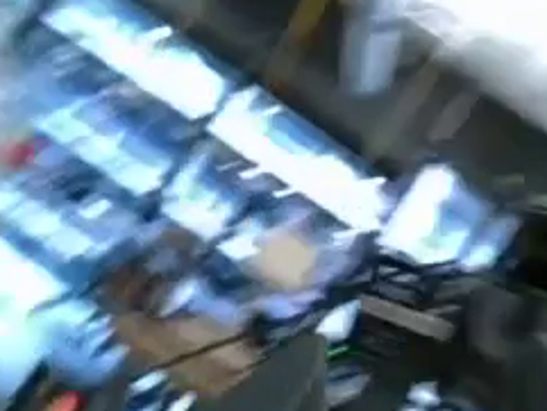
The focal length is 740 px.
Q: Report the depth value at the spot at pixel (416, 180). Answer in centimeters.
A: 480.4cm
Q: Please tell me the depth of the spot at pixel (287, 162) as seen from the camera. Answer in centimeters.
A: 490.9cm
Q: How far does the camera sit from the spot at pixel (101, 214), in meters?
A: 4.934m
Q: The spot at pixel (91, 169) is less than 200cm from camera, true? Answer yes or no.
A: No
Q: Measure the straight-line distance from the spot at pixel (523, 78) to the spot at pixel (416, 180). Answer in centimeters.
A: 93.7cm
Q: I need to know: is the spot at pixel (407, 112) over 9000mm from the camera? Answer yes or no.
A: No
